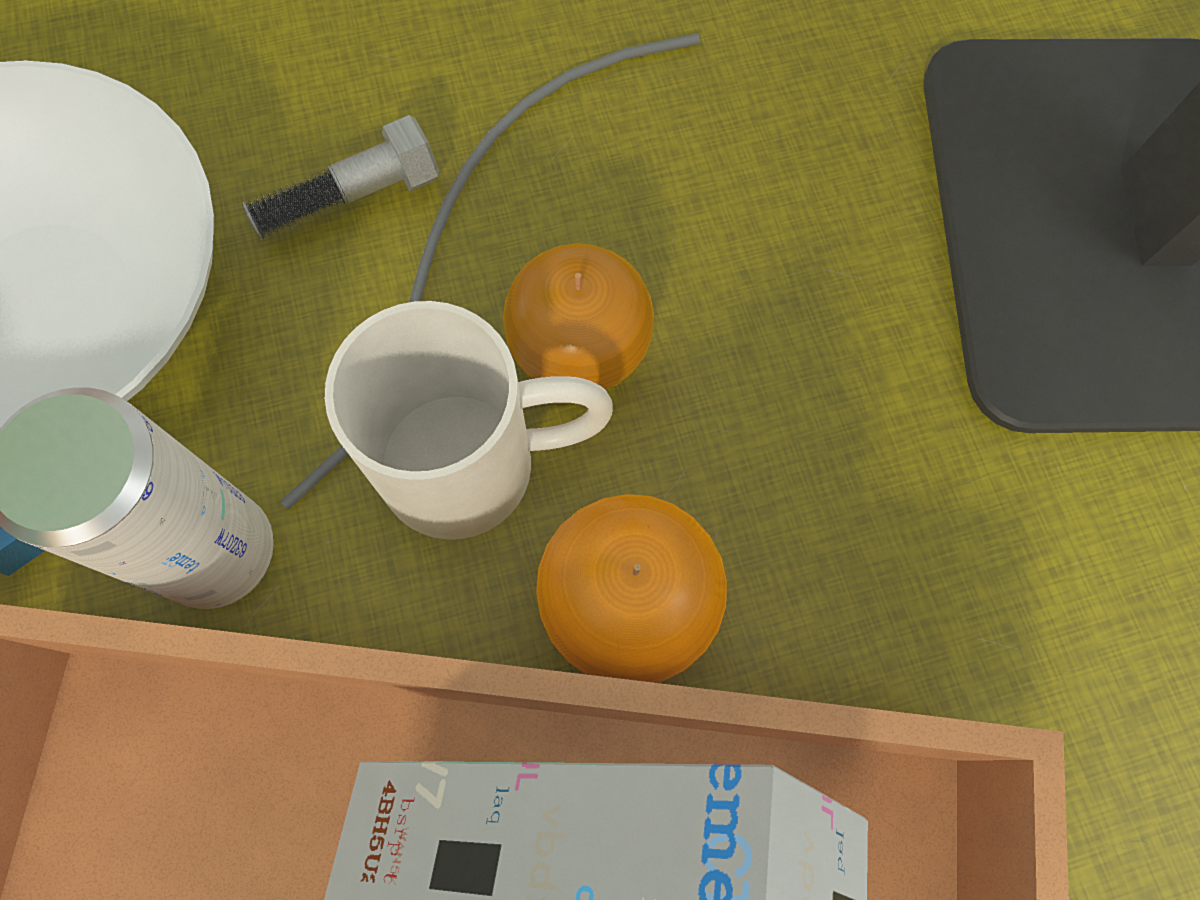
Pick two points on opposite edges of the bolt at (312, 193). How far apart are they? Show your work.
Actual size ≈ 9.2 cm
Opposite edges: (250, 221), (428, 144)
Size in the image = √((428 − 250)² + (221 − 144)²) = 194 px
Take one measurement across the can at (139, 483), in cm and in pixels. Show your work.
Actual size ≈ 5.5 cm
Opposite edges: (104, 573), (161, 429)
Size in the image = √((161 − 104)² + (573 − 429)²) = 155 px
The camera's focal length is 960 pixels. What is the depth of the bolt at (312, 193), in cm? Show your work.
Distance from the camera = focal length × actual size / size in the image = 960 × 9.2 / 194 = 45.5 cm
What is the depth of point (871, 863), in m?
0.390
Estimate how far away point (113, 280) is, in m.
0.464
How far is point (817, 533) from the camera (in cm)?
43.5
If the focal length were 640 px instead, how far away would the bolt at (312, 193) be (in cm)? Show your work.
Distance from the camera = focal length × actual size / size in the image = 640 × 9.2 / 194 = 30.4 cm
